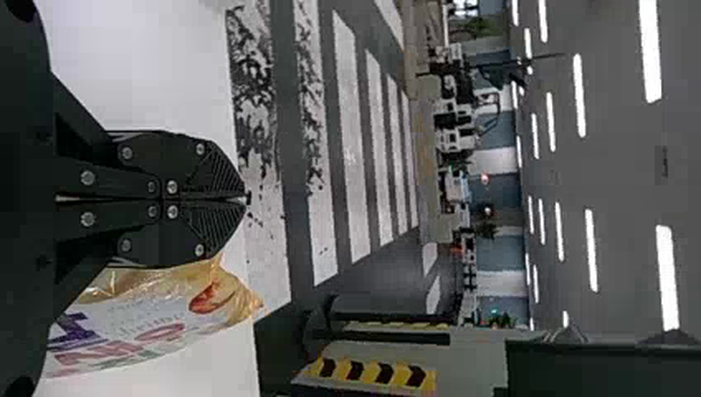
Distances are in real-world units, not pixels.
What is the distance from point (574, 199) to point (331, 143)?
537.9cm

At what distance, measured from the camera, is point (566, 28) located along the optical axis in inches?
237.65

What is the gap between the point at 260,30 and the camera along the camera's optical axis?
2.044 meters

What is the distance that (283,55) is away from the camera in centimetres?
226.9

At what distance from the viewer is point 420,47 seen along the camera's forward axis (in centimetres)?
740.0

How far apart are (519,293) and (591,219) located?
8924mm

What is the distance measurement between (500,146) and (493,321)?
6592mm

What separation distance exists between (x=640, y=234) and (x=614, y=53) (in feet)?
6.906

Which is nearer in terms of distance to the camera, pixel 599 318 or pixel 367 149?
pixel 367 149

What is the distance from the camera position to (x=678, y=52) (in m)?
2.888

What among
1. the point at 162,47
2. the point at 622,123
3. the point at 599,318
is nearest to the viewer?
the point at 162,47

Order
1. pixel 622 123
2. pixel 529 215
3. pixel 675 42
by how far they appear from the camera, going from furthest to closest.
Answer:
pixel 529 215 → pixel 622 123 → pixel 675 42

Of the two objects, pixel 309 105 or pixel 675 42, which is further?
pixel 675 42

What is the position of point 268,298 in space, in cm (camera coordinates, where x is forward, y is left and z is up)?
(194.1, 47.3, -55.1)

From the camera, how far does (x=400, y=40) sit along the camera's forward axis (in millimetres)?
6056

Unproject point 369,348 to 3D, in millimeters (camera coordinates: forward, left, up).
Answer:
(2524, -94, -1066)

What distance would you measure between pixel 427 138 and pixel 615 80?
3536mm

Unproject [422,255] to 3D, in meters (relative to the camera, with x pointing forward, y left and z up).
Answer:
(6.514, -1.200, -1.063)

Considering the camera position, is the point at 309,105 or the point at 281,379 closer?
the point at 281,379

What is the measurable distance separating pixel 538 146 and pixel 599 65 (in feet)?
16.326

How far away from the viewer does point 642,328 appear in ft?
12.672

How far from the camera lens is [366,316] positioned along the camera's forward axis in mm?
2615

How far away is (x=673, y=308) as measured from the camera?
3.190 metres
